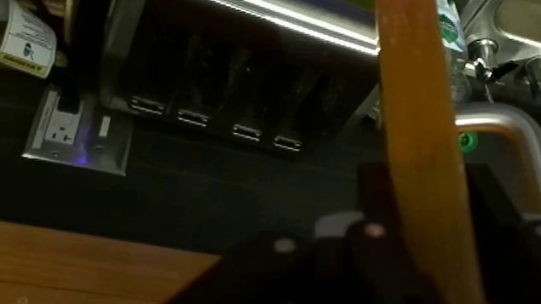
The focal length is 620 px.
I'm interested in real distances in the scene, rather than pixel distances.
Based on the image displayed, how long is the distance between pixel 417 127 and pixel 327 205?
2.341 ft

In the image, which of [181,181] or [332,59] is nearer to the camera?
[332,59]

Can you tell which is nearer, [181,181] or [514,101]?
[181,181]

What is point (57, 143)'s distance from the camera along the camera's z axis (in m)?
0.783

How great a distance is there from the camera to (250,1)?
63.7cm

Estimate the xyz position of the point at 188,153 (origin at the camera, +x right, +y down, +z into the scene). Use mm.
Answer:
(-107, 2, 834)

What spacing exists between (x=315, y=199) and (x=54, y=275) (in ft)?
1.613

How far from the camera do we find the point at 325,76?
0.709m

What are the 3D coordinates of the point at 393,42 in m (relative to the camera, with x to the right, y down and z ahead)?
(0.032, -0.029, 0.160)

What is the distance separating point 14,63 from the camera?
69.6 centimetres

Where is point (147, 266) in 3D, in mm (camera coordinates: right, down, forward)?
(-81, 76, 427)

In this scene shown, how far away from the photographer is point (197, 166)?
828 mm

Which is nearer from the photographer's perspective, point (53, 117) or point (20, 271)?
point (20, 271)

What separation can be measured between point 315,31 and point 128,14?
19.3 centimetres

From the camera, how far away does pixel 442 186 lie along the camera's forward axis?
0.469ft

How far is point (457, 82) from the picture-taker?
732mm

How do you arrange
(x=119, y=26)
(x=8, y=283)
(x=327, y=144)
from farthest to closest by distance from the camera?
(x=327, y=144)
(x=119, y=26)
(x=8, y=283)

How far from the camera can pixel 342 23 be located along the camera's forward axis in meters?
0.664

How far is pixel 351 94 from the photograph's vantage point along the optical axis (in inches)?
28.81

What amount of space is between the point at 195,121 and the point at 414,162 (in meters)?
0.662

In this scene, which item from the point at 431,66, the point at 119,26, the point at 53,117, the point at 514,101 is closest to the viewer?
the point at 431,66

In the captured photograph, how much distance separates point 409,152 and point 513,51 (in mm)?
891

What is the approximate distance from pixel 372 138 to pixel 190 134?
0.277m
